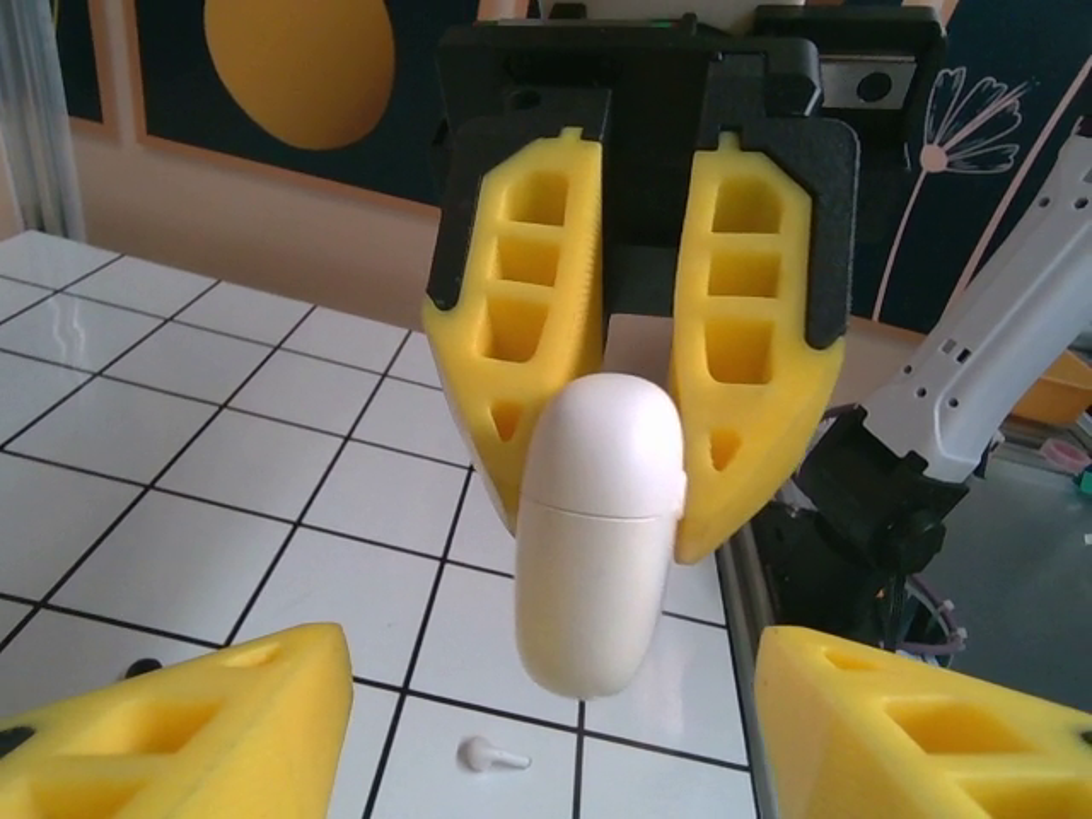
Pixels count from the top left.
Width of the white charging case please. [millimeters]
21 millimeters

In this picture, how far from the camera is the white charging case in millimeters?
85 millimeters

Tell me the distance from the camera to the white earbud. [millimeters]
347 millimeters

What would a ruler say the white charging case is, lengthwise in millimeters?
45 millimeters

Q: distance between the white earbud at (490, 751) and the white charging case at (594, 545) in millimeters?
309 millimeters

